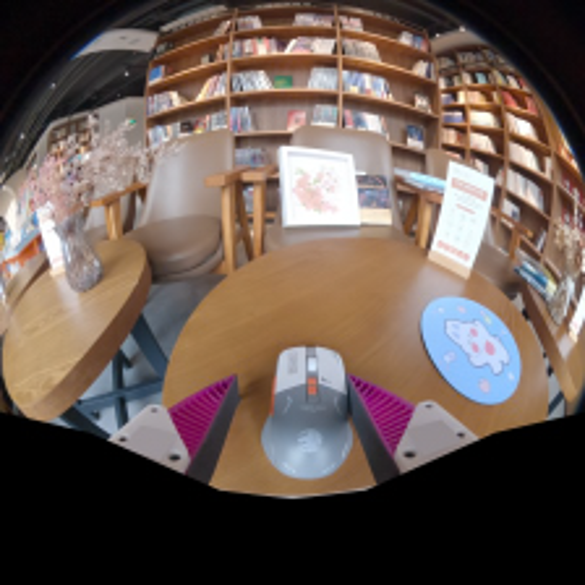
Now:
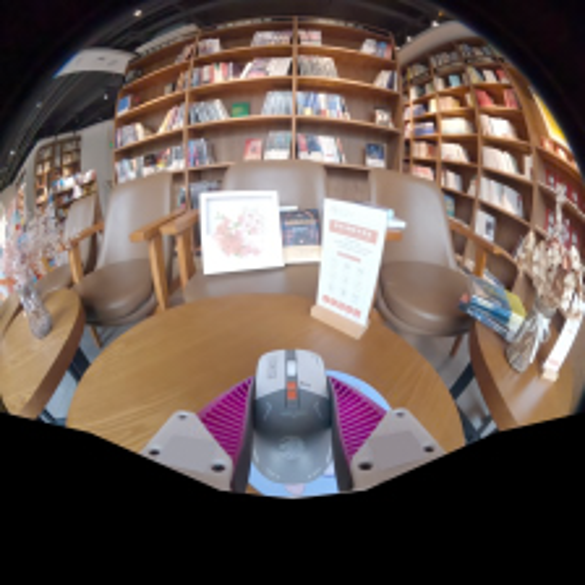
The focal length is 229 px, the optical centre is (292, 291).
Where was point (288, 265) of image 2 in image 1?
[363, 224]
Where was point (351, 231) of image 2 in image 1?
[468, 189]
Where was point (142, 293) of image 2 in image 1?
[210, 245]
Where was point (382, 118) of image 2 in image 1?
[421, 103]
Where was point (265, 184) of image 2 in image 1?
[336, 147]
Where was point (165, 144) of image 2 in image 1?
[204, 112]
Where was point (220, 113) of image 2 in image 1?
[264, 84]
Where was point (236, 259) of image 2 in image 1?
[315, 214]
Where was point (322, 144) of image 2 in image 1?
[367, 121]
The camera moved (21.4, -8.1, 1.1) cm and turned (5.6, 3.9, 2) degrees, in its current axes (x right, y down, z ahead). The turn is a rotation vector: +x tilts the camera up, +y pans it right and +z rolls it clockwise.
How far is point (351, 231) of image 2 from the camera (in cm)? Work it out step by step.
In image 1: (468, 189)
Lens distortion: too large to triangulate
Estimated depth ≈ 32.3 cm
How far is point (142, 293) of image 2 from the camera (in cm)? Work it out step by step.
In image 1: (210, 245)
Lens distortion: too large to triangulate
Estimated depth ≈ 69.2 cm
